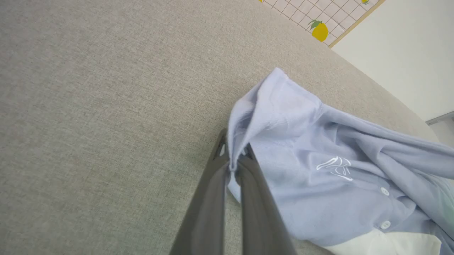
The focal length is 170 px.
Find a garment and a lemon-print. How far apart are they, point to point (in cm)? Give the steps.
Garment: at (355, 174), depth ~ 21.0 cm
Lemon-print: at (320, 29), depth ~ 81.8 cm
Gap in the image plane ~ 58.8 cm
Depth gap = 81.8 - 21.0 = 60.8 cm
Distance = sqrt(gap in the image plane**2 + depth gap**2) = sqrt(58.8**2 + 60.8**2) = 84.6 cm
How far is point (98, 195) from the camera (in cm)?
12.0
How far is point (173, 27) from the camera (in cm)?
21.0
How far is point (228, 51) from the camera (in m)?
0.229
